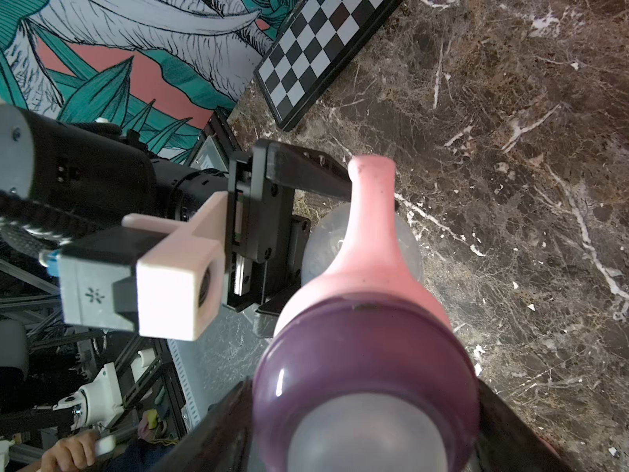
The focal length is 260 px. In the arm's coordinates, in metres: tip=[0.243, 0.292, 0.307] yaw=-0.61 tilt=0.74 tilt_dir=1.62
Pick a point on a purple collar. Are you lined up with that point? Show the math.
Purple collar: pixel (364, 359)
Going straight down, the gripper lands at: (355, 393)
Gap right in the picture ≈ 0.018 m
Gap up in the picture ≈ 0.023 m
Picture right, in the arm's axes = (cos(yaw), sin(yaw)) = (cos(-0.61), sin(-0.61)) = (0.820, -0.573)
Picture up, in the arm's axes = (-sin(yaw), cos(yaw)) = (0.573, 0.820)
Move = gap right × picture right + gap up × picture up = 0.018 × (0.820, -0.573) + 0.023 × (0.573, 0.820) = (0.028, 0.009) m
New position = tip + move = (0.243, 0.292) + (0.028, 0.009) = (0.271, 0.301) m
Length of the move = √(0.028² + 0.009²) = 0.029 m
Lined up (within 0.02 m)? 0.029 ≥ 0.02, so no
